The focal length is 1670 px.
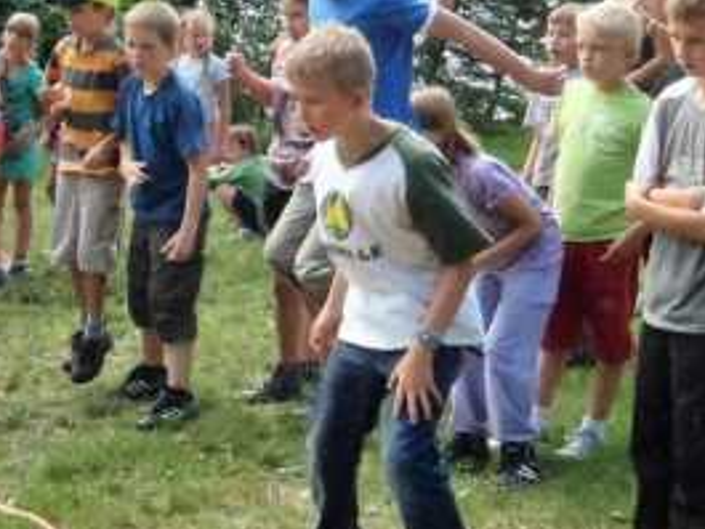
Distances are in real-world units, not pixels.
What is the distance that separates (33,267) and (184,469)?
4408 millimetres

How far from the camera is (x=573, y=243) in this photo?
19.4ft

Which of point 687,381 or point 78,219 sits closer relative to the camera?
point 687,381

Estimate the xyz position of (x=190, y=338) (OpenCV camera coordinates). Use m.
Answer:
(-0.64, 0.29, 6.59)

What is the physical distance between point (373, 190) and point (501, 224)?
1166mm

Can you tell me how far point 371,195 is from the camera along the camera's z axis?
4091mm

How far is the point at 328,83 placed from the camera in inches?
158

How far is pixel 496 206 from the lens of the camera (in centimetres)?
510

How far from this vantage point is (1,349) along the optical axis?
7.95 meters

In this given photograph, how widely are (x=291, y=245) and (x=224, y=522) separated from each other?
56.6 inches

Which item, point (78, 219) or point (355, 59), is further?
point (78, 219)

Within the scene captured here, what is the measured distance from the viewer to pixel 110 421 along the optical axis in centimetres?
663

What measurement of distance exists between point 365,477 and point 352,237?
1732 mm

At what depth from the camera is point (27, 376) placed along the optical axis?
737 centimetres

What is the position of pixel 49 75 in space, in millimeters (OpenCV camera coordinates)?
(-1868, -1163, 10260)

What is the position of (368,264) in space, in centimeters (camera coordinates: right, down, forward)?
(4, 0, 420)

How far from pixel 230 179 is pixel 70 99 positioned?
2.63 ft

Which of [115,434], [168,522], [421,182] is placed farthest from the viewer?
[115,434]

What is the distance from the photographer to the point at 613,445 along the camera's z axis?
6.10m

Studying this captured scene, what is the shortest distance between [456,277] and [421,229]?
144mm

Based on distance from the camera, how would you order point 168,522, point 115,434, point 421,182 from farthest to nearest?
point 115,434
point 168,522
point 421,182

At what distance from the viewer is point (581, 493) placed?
18.1ft
